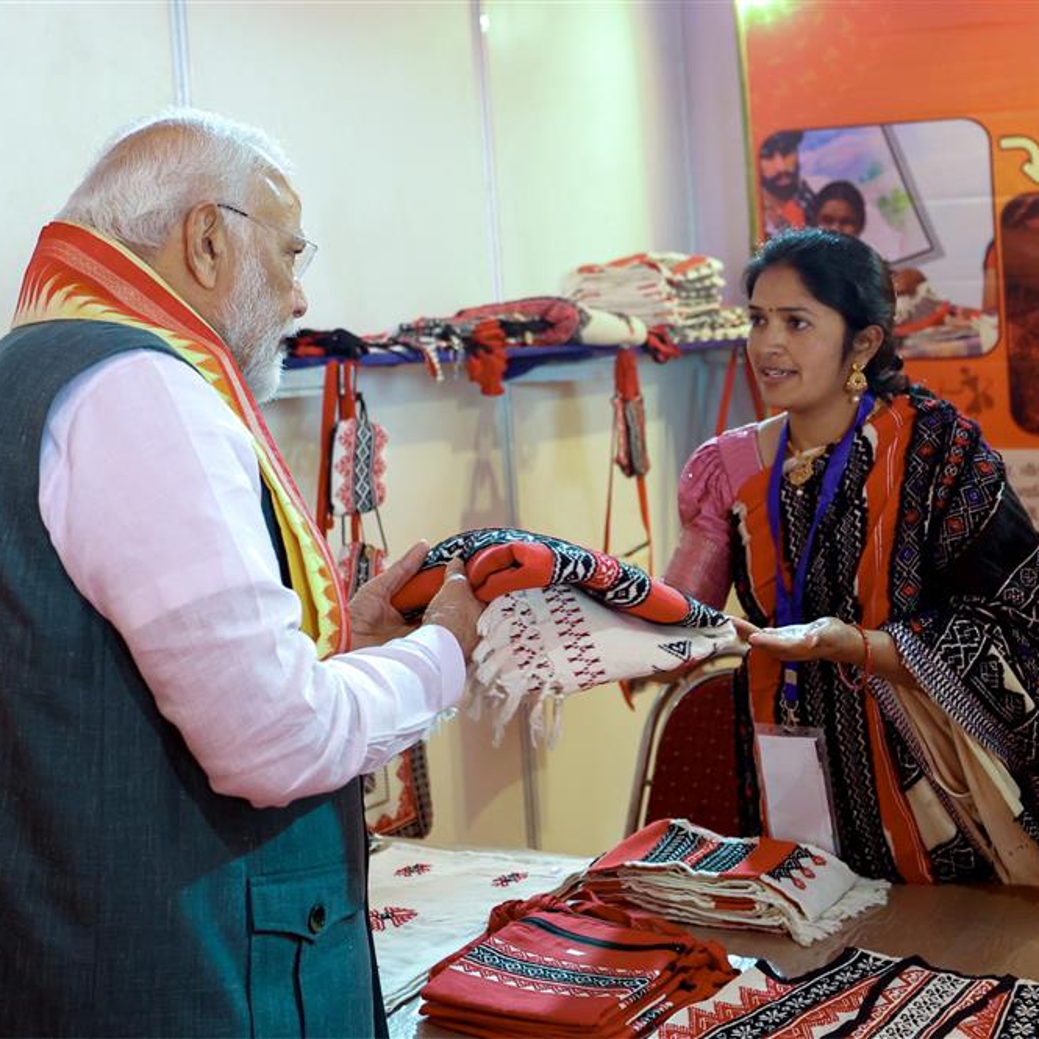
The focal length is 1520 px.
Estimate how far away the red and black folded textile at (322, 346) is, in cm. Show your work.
Endpoints: (286, 344), (368, 344)
Real size ≈ 16.2 cm
Size in the image = 368 − 286 = 82 px
Distance from the camera = focal length × real size / size in the image = 1520 × 16.2 / 82 = 300.3 cm
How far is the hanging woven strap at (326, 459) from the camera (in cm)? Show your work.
Endpoints: (333, 361), (322, 532)
Real size ≈ 34.7 cm
Size in the image = √((333 − 322)² + (532 − 361)²) = 171 px
Distance from the camera = focal length × real size / size in the image = 1520 × 34.7 / 171 = 308.4 cm
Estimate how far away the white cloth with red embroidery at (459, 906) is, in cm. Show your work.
Endpoints: (386, 1012), (585, 859)
Real size ≈ 38.1 cm
Size in the image = √((585 − 386)² + (1012 − 859)²) = 251 px
Distance from the camera = focal length × real size / size in the image = 1520 × 38.1 / 251 = 230.7 cm
